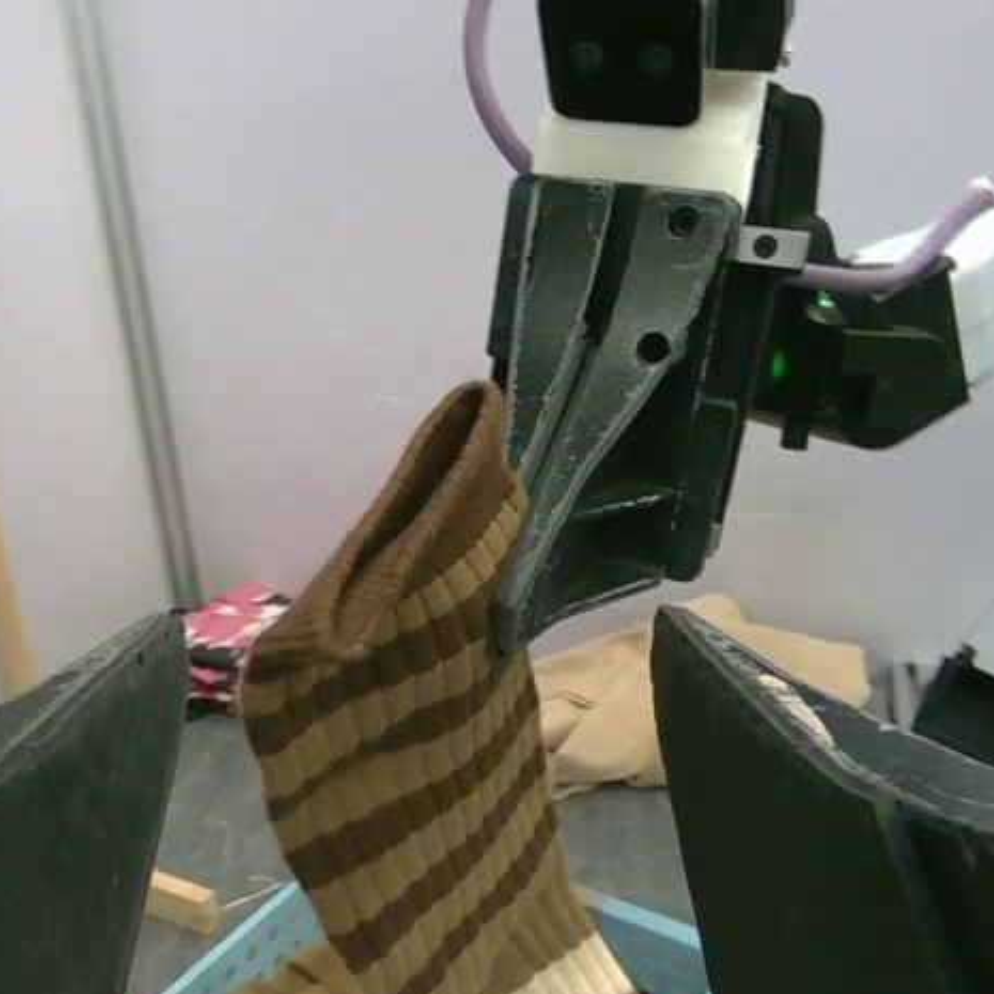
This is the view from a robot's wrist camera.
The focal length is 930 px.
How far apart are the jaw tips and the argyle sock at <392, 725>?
4cm
